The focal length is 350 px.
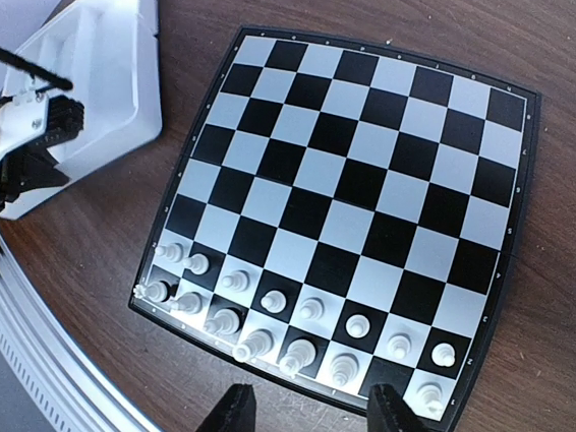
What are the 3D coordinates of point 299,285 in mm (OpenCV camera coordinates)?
(8, 49, 241)

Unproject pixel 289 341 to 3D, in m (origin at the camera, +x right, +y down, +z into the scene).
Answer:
(0.001, 0.089, 0.235)

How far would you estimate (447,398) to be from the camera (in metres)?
0.200

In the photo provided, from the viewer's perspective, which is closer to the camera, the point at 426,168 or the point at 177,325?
the point at 426,168

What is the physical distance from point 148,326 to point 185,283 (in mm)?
68

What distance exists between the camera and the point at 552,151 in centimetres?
22.3

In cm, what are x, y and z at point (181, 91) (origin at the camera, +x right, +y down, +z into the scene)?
(-10.7, -12.4, 32.1)

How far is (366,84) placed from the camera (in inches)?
10.08

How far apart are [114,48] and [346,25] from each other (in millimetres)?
285

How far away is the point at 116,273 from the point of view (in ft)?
0.994

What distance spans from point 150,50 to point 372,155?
0.251 metres

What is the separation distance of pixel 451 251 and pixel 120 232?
0.950ft

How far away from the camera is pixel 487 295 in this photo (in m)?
0.207

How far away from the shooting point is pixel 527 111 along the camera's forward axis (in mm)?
220

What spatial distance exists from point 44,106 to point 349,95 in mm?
241

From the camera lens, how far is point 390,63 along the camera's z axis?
10.01 inches

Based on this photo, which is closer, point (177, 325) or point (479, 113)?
point (479, 113)

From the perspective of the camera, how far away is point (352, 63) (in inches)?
10.34

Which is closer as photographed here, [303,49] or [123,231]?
[303,49]

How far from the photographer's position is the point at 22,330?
0.328 m

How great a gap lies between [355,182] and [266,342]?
0.130 m
